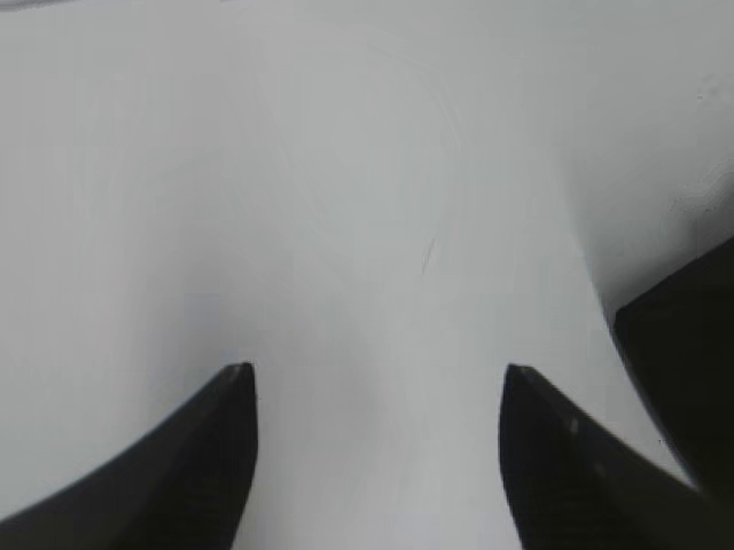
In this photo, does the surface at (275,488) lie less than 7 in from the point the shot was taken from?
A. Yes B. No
B.
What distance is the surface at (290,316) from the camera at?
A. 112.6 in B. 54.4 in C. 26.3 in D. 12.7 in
D.
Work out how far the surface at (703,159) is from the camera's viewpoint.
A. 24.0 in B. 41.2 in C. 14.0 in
C.
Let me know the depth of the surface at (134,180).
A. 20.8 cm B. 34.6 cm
B.
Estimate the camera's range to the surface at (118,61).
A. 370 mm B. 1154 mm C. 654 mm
A.
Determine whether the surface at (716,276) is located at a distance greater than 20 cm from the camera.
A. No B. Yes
B.
